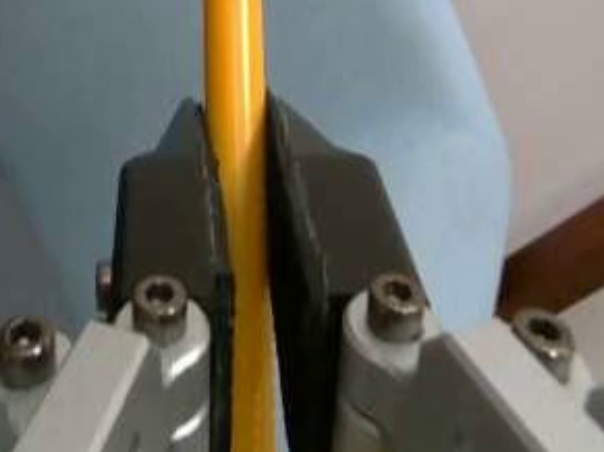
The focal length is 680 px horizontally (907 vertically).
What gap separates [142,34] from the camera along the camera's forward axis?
0.503 metres

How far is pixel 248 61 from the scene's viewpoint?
13.2cm

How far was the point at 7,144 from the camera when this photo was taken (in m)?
0.521

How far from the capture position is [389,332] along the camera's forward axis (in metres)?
0.092

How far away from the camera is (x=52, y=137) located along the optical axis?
0.521m

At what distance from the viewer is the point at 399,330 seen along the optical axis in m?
0.092

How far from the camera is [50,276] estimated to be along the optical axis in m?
0.538

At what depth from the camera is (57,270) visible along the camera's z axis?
0.547 m

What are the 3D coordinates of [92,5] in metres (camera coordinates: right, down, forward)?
(-0.162, -0.128, 0.497)

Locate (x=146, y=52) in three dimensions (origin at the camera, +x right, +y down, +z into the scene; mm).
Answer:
(-120, -100, 506)

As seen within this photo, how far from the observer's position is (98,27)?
0.501 m
